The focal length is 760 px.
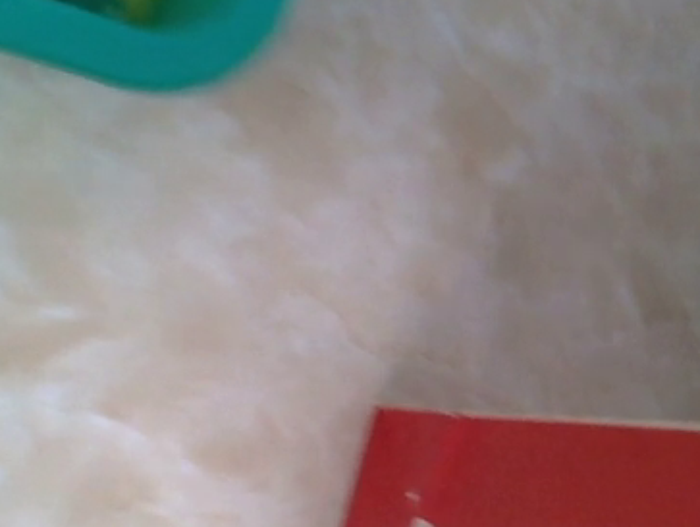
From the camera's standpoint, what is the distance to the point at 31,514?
0.236m

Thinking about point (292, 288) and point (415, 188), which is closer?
point (292, 288)

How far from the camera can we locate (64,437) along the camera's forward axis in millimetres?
243

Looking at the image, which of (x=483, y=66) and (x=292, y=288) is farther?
(x=483, y=66)

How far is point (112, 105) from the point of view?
0.262m

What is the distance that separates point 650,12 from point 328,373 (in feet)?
0.822

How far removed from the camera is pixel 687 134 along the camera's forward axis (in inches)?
15.41

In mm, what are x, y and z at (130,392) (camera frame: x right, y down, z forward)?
(-75, 44, 254)

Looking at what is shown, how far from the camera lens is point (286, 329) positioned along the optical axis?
0.283 m

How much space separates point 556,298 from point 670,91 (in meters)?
0.131

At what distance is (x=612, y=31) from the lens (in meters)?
0.374

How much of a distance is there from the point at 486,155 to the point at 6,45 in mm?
222

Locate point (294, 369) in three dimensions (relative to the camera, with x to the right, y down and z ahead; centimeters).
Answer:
(-2.1, 4.0, 28.2)

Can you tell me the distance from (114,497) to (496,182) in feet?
0.659

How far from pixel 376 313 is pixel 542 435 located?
3.92 inches

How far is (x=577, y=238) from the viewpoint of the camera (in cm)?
35.2

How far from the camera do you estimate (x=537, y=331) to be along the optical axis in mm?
336

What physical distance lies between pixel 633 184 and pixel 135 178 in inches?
9.33

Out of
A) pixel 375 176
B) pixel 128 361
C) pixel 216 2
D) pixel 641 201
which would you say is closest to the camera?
pixel 216 2

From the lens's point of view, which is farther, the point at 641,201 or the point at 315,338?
the point at 641,201

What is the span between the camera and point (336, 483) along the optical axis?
0.285m

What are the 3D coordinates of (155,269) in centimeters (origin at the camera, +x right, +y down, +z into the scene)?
(-6.8, 0.2, 26.3)

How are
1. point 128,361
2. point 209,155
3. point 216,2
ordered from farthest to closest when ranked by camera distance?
1. point 209,155
2. point 128,361
3. point 216,2
